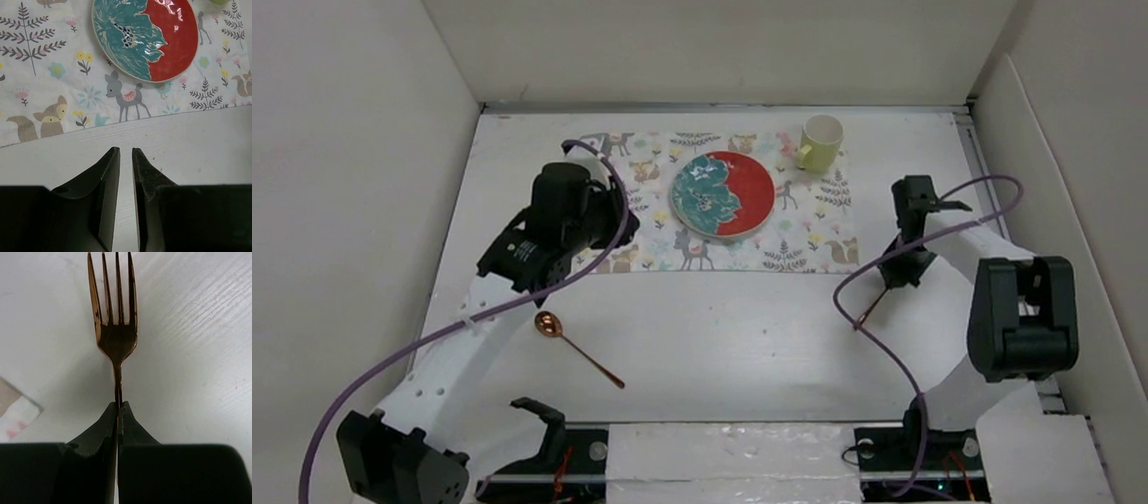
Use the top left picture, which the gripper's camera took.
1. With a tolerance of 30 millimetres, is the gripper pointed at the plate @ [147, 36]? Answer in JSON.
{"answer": false}
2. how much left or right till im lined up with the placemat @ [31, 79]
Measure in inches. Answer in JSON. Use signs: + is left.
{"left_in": 6.0}
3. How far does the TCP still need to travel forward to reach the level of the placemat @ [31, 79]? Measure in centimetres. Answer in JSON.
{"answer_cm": 18.4}
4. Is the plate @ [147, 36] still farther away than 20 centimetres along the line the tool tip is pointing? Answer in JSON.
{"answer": true}
